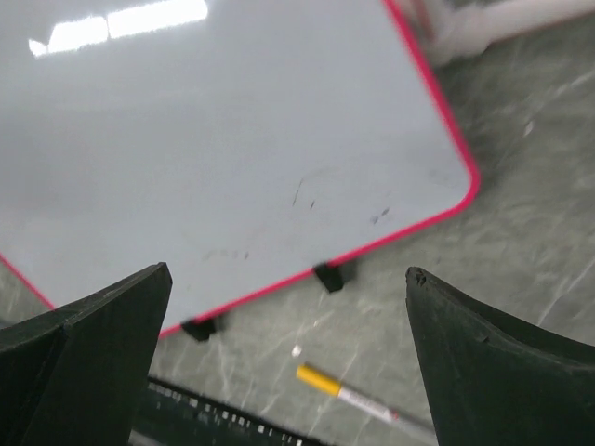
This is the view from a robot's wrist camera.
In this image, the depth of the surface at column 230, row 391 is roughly 40.5 cm.
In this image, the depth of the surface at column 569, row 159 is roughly 27.7 cm.
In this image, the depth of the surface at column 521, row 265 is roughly 29.2 cm.
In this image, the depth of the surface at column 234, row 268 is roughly 34.5 cm.
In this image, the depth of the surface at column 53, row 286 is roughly 40.1 cm.
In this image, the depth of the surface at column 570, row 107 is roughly 27.6 cm.
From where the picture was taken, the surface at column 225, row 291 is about 36.0 cm away.
